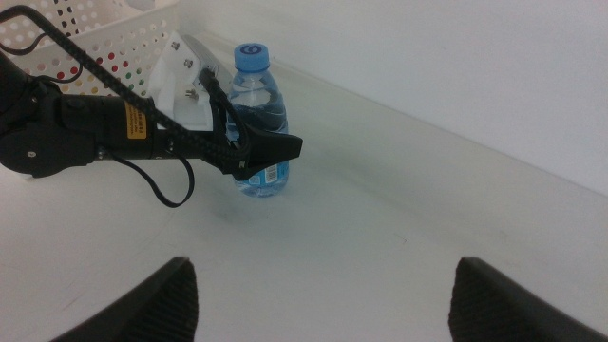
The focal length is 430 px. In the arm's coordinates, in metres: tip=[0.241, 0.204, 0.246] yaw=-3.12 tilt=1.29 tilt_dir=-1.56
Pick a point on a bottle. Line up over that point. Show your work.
Bottle: at (254, 85)
Going straight down, the gripper lands: below the image
Offset right in the image ≈ -0.052 m
Offset up in the image ≈ 0.287 m
Image right, in the arm's axes = (cos(yaw), sin(yaw)) = (cos(-3.12), sin(-3.12)) = (-1.000, -0.022)
Image up, in the arm's axes = (-sin(yaw), cos(yaw)) = (0.022, -1.000)
Move = offset right · image right + offset up · image up = -0.052 · (-1.000, -0.022) + 0.287 · (0.022, -1.000) = (0.058, -0.286) m
New position = tip + move = (0.241, 0.204) + (0.058, -0.286) = (0.299, -0.082) m
Length of the move = √(0.058² + (-0.286)²) = 0.292 m
Lined up before moving (within 0.02 m)? 0.292 ≥ 0.02, so no
